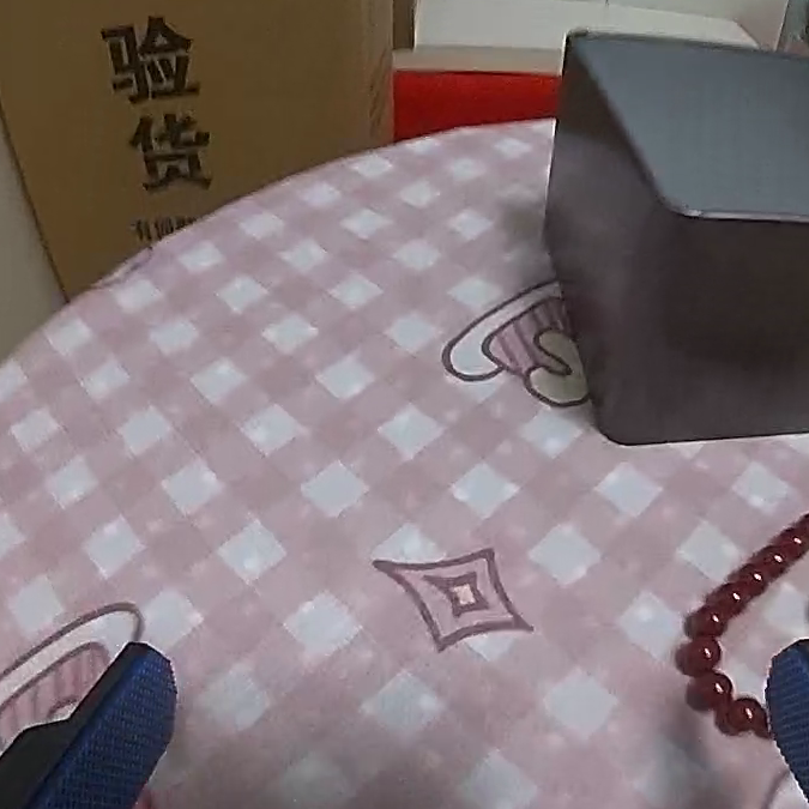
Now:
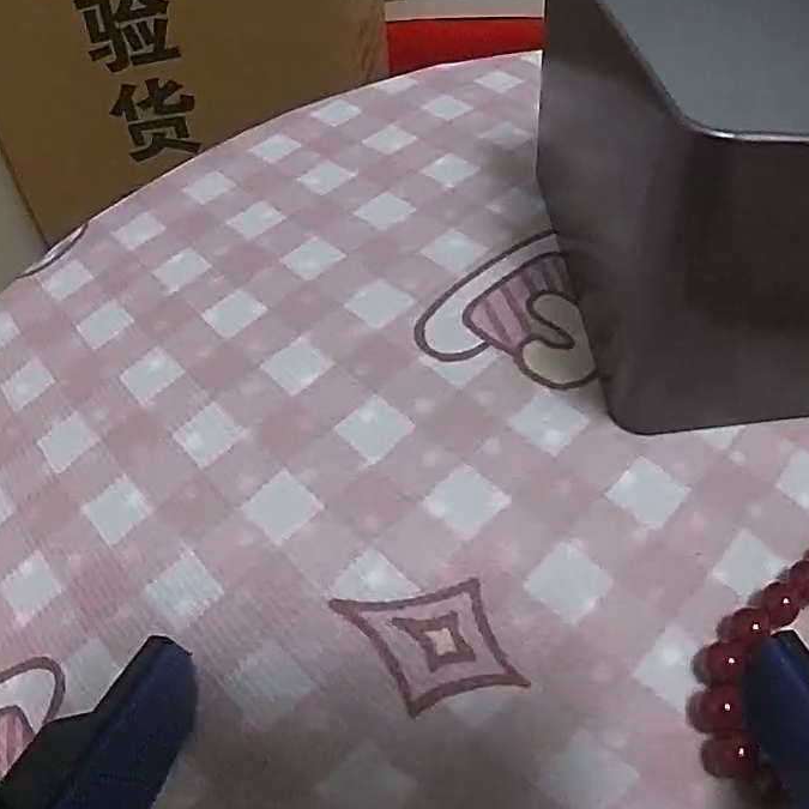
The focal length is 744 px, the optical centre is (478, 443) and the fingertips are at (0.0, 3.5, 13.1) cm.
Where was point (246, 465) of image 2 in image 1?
[303, 456]
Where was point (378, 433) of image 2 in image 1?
[414, 434]
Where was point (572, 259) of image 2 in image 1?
[571, 303]
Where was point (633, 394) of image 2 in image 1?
[618, 413]
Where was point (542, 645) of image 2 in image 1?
[542, 600]
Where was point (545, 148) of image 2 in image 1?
[552, 209]
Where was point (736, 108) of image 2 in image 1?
[712, 188]
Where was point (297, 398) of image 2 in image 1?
[347, 404]
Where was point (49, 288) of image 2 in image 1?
[121, 301]
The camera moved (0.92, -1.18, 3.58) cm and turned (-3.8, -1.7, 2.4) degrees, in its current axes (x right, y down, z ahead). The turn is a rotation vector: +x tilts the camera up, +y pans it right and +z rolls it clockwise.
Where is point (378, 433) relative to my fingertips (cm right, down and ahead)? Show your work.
Match in image 1: (414, 434)
Lens distortion: small
Corrected for the turn = (414, 434) rotated by (3.8, 1.7, -2.4) degrees = (435, 387)
Disparity in x = 435 - 378 = 57 px
Pixels from centre = 435 - 478 = -43 px
Depth = (focal length * move right - pixels from centre * move ahead) / disparity = (744 * 0.92 - (-43) * 3.58) / 57 = (684.48 - (-153.94)) / 57 = 838.42 / 57 = 14.7 cm
Right of the camera = (x - centre x) * depth / focal length = (378 - 478) * 14.7 / 744 = -2.0 cm
Down from the camera = (y - centre y) * depth / focal length = (433 - 443) * 14.7 / 744 = -0.2 cm
Offset = (right, down, depth) - fingertips = (-2.0, -0.2, 14.7) - (0.0, 3.5, 13.1) = (-2.0, -3.7, 1.6) cm
Would the fingertips close on that exact spot? no
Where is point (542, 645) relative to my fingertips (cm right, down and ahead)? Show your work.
Match in image 1: (542, 600)
Lens distortion: small
Corrected for the turn = (542, 600) rotated by (3.8, 1.7, -2.4) degrees = (569, 546)
Disparity in y = 546 - 645 = -99 px
Pixels from centre = 546 - 443 = 103 px
Depth = (focal length * move down - pixels from centre * move ahead) / disparity = (744 * (-1.18) - 103 * 3.58) / (-99) = (-877.92 - 368.74) / (-99) = -1246.66 / (-99) = 12.6 cm
Right of the camera = (x - centre x) * depth / focal length = (542 - 478) * 12.6 / 744 = 1.1 cm
Down from the camera = (y - centre y) * depth / focal length = (645 - 443) * 12.6 / 744 = 3.4 cm
Offset = (right, down, depth) - fingertips = (1.1, 3.4, 12.6) - (0.0, 3.5, 13.1) = (1.1, -0.1, -0.5) cm
Would the fingertips close on that exact spot? yes
